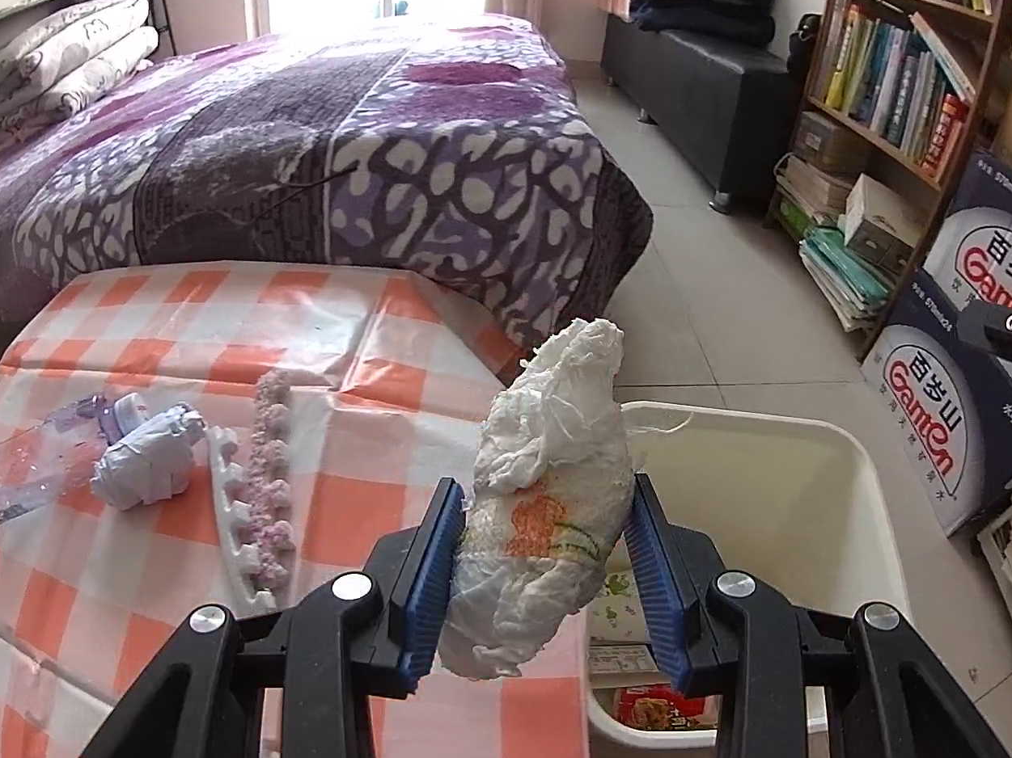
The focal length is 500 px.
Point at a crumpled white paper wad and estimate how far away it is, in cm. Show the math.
Pixel: (554, 450)
Edges: (473, 486), (628, 518)
Size in pixels = sqrt((628 - 473)^2 + (518 - 486)^2) = 158 px
Physical size ≈ 3.5 cm
Distance = focal length * physical size / size in pixels = 500 * 3.5 / 158 = 11.1 cm
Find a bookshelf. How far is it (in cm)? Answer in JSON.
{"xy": [901, 63], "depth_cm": 62.7}
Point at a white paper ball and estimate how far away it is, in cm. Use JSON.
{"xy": [147, 469], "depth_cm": 22.6}
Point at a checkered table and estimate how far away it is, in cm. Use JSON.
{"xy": [150, 320], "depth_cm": 35.5}
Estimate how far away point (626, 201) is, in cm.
53.4
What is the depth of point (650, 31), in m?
1.35
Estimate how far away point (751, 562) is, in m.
0.44
